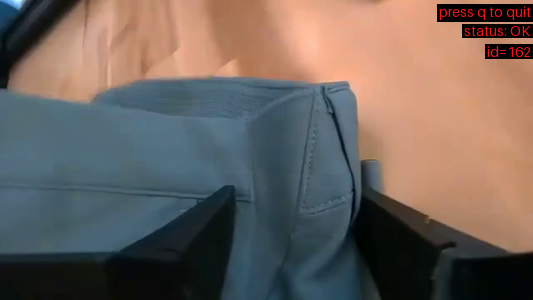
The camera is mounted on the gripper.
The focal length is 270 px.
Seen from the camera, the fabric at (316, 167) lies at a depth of 10.2 centimeters.
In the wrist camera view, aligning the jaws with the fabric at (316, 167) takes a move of 0.7 centimeters right and 1.4 centimeters up.
